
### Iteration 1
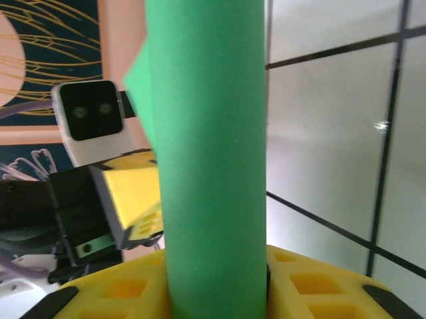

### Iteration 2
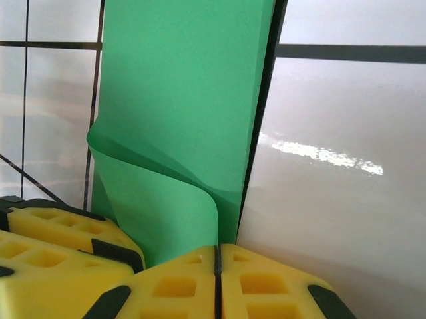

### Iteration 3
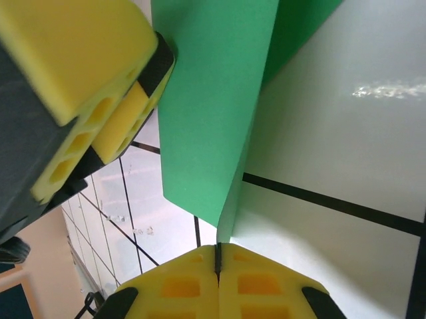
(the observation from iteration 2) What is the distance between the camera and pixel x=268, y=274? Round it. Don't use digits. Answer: Three inches

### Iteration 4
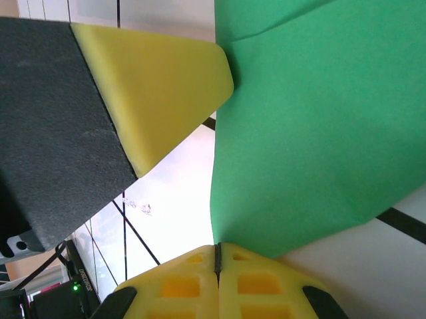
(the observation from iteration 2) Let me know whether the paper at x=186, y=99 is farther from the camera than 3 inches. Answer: Yes
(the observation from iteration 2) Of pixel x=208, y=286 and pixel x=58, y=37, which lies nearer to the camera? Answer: Pixel x=208, y=286
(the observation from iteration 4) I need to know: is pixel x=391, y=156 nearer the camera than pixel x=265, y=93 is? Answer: Yes
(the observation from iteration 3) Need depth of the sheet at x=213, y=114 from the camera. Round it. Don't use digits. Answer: Four inches
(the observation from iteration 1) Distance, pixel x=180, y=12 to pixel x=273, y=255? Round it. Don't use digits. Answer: Three inches
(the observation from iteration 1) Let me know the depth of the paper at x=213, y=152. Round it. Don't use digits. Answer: Two inches
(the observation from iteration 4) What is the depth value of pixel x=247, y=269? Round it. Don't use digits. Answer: Three inches
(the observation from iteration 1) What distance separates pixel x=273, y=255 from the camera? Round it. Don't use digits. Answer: Three inches
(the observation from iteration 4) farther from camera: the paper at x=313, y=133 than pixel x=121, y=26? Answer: No
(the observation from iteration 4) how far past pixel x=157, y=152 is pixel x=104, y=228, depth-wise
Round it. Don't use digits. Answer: Seven inches
